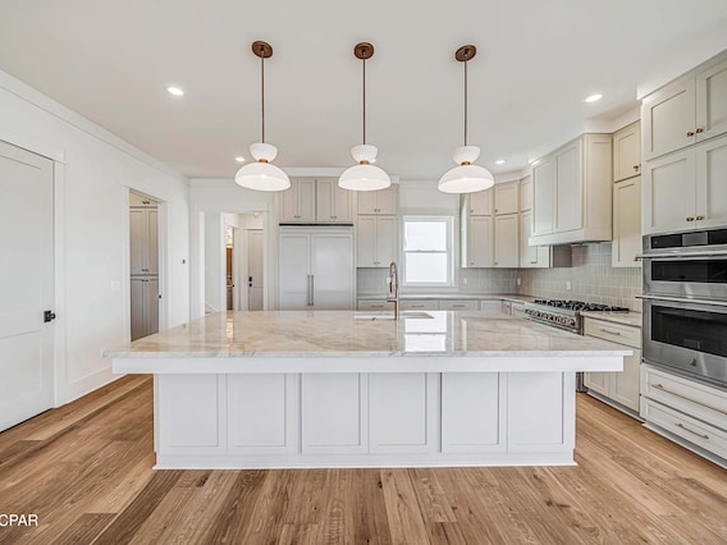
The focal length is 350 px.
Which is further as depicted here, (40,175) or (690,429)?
(40,175)

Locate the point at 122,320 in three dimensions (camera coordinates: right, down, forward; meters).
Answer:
(-2.70, 0.54, 3.87)

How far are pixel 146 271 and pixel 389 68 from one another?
467cm

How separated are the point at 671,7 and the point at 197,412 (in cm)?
351

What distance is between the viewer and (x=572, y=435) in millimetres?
2210

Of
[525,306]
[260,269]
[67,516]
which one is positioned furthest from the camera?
[260,269]

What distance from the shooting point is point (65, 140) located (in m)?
3.09

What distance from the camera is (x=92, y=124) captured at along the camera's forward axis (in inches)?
133

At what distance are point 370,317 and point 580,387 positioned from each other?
2.41 metres

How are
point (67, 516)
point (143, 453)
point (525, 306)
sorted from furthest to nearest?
1. point (525, 306)
2. point (143, 453)
3. point (67, 516)

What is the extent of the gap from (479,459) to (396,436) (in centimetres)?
54

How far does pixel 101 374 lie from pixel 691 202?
17.1 feet

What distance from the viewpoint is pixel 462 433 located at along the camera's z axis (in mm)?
2170

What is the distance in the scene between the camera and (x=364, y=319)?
2.80 meters

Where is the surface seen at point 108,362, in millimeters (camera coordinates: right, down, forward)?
(-2696, 953, 3647)

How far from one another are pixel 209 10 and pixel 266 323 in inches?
76.2

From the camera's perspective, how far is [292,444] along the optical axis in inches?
84.0

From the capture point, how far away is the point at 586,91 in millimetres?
2841

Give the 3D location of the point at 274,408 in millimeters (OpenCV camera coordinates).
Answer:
(-543, 830, 2123)

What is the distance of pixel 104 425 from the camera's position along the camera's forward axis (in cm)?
270

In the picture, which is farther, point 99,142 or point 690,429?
point 99,142

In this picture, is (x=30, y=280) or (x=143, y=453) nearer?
(x=143, y=453)

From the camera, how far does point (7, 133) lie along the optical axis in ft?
8.37
